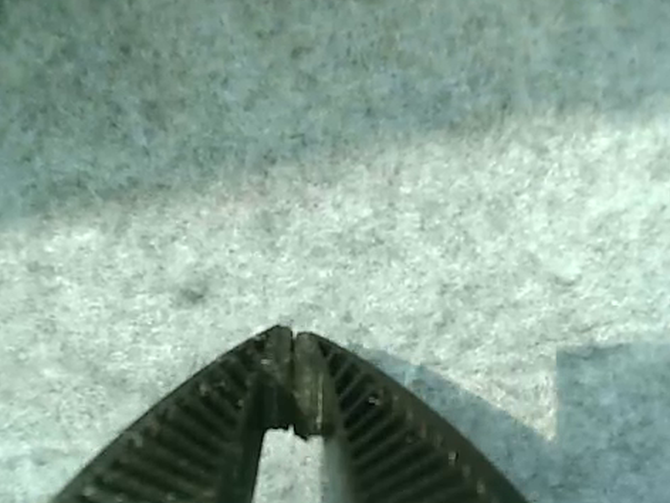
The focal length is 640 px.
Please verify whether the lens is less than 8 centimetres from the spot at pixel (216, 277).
no
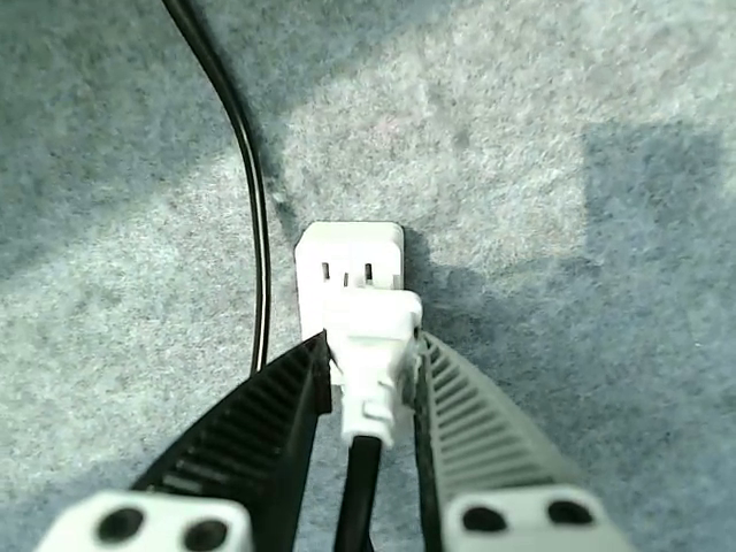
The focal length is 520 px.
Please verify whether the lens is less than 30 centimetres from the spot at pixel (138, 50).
yes
